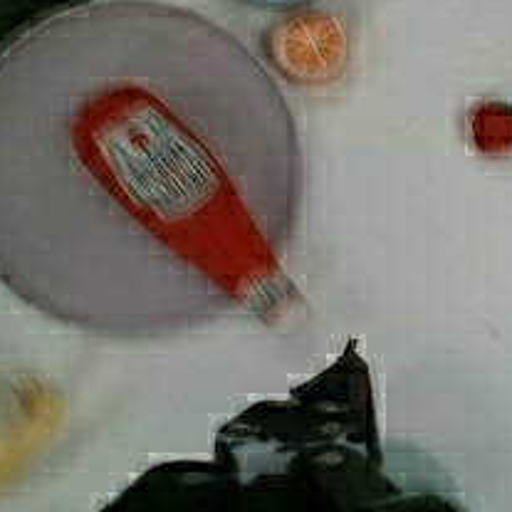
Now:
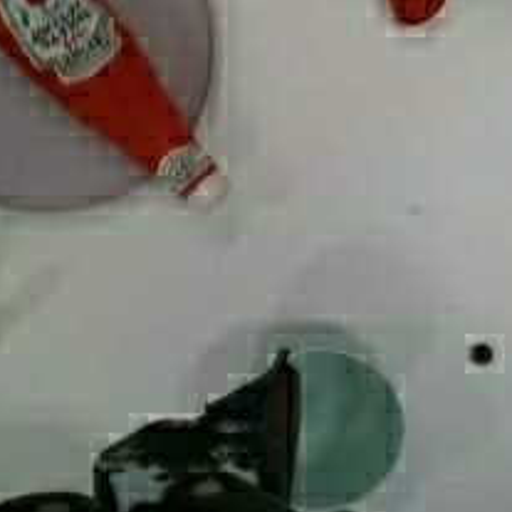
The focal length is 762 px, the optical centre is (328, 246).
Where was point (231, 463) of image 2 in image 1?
on the gripper
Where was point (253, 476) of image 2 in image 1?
on the gripper
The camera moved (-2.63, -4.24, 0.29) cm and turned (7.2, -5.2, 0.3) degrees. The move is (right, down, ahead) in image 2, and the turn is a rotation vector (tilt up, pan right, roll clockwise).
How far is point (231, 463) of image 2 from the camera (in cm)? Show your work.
Same point in image 1: it moves with the camera, so can't triangulate
Depth by eye ≈ 11.0 cm
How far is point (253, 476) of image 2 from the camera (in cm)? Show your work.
Same point in image 1: it moves with the camera, so can't triangulate
Depth by eye ≈ 10.9 cm
